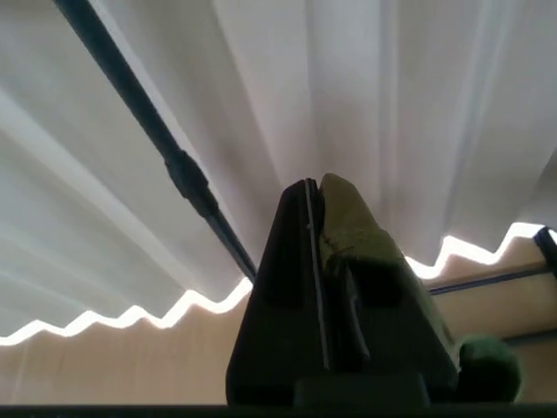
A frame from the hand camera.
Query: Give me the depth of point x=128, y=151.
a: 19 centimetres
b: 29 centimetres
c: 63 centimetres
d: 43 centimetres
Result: c
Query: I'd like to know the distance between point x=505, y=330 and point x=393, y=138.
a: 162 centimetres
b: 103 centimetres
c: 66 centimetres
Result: c
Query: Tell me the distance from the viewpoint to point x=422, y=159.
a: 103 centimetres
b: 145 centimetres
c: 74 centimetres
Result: c
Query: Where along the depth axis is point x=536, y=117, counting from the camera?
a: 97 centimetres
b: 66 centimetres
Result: b
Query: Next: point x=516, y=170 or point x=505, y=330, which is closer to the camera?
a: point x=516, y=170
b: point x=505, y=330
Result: a
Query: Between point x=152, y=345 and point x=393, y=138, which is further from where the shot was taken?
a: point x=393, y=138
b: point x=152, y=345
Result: b
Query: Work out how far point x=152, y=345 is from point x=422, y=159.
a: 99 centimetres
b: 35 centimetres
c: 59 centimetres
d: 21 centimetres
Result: a
